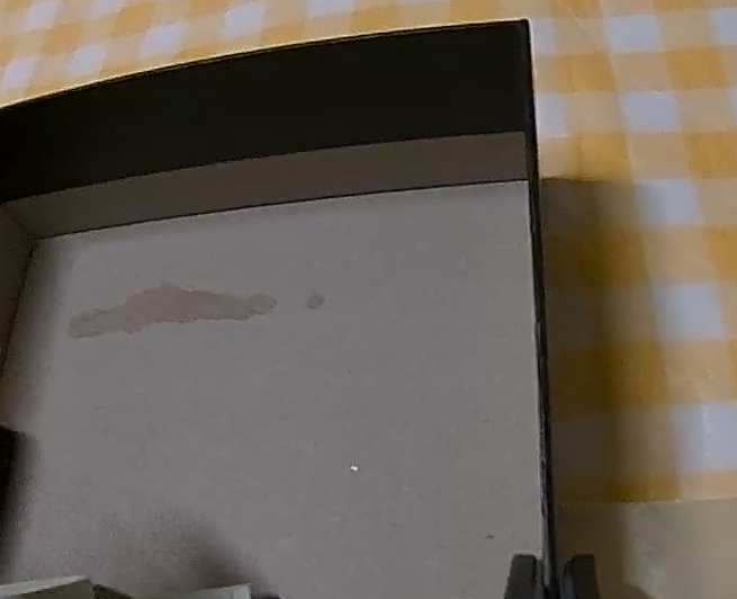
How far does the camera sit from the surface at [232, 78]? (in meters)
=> 0.235 metres
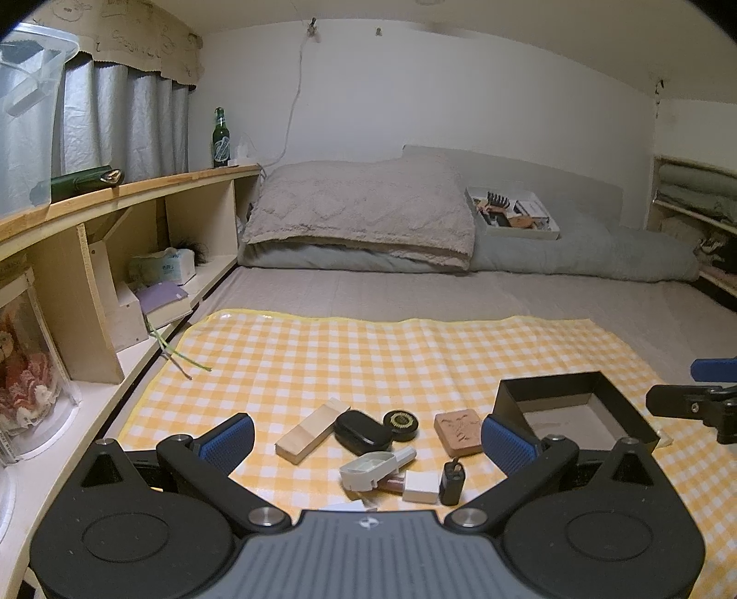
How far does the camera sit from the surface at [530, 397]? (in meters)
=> 0.479 metres
